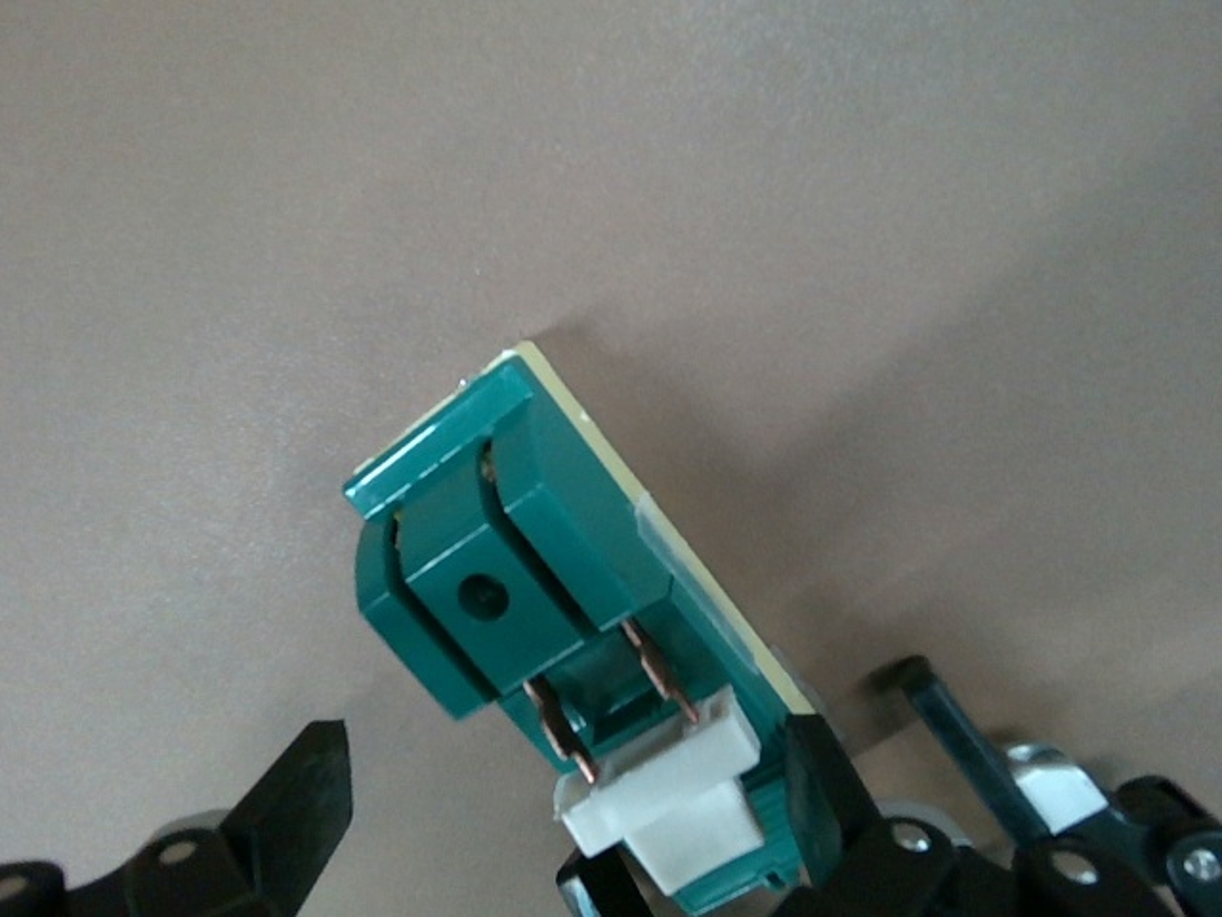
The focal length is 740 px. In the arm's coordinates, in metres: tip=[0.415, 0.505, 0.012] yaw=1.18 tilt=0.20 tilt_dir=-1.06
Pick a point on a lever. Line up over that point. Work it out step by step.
Lever: pixel (667, 812)
Going straight down, the gripper lands at: (566, 730)
Gap right in the image ≈ 0.024 m
Gap up in the image ≈ 0.005 m, after correcting for the viewing angle (in raw pixels, the point is below the landing spot)
Image right, in the arm's axes = (cos(yaw), sin(yaw)) = (cos(1.18), sin(1.18)) = (0.381, 0.925)
Image up, in the arm's axes = (-sin(yaw), cos(yaw)) = (-0.925, 0.381)
Move = gap right × image right + gap up × image up = 0.024 × (0.381, 0.925) + 0.005 × (-0.925, 0.381) = (0.005, 0.024) m
Target = tip + move = (0.415, 0.505) + (0.005, 0.024) = (0.420, 0.529) m
Length of the move = √(0.005² + 0.024²) = 0.025 m
Lined up already (within 0.02 m)? 0.025 ≥ 0.02, so no
